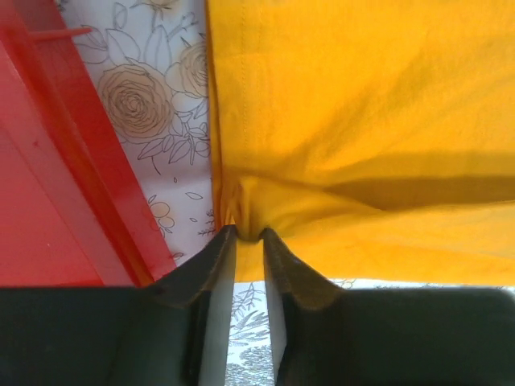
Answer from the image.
the cloth at (362,118) horizontal side vs hand: right
approach-axis distance from the gripper tips to the cloth at (362,118) (centimeters): 6.0
